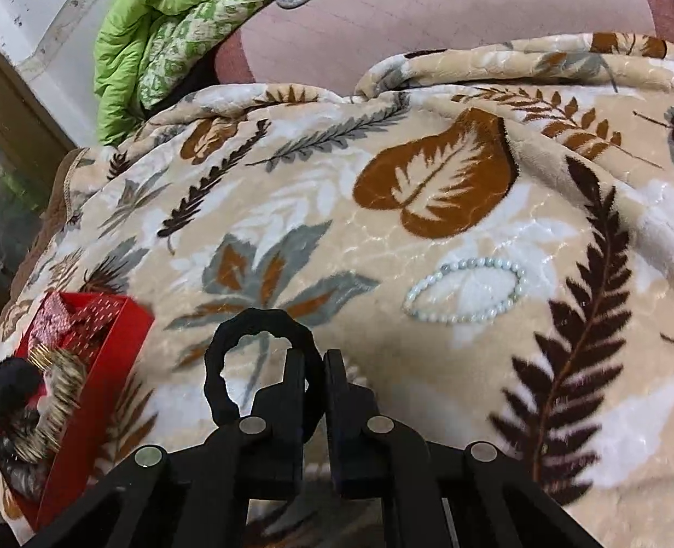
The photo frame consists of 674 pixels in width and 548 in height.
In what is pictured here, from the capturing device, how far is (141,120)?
2.007 feet

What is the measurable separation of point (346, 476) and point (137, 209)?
0.502 meters

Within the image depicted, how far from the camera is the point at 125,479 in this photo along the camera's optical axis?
2.00 inches

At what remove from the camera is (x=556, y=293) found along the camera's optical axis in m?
0.155

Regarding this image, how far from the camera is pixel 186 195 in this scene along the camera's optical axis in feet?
1.275

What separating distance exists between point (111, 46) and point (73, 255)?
1.405 ft

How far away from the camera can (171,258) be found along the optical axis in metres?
0.315

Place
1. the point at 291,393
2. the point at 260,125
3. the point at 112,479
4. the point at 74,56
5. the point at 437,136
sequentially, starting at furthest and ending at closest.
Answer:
the point at 74,56, the point at 260,125, the point at 437,136, the point at 291,393, the point at 112,479

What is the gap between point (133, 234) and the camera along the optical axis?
0.383 meters

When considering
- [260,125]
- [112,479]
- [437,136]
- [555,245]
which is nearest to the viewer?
[112,479]

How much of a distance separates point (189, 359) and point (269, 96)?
15.00 inches

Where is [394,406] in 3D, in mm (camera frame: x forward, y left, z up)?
(154, -29, -64)

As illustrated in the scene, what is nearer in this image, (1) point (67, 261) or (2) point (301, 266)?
(2) point (301, 266)

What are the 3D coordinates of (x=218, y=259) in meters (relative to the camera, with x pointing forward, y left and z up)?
(0.280, 0.103, 0.013)

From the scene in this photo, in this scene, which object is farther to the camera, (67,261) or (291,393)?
(67,261)

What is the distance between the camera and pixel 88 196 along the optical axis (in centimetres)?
55.7

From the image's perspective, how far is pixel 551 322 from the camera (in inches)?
5.84

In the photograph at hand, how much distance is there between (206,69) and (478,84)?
45.7cm

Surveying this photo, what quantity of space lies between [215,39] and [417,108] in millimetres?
372

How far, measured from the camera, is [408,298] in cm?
19.2

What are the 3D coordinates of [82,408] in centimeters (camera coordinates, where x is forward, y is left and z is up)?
(19.1, 19.5, -10.7)

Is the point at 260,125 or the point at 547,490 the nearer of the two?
the point at 547,490

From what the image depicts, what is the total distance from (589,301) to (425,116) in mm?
227
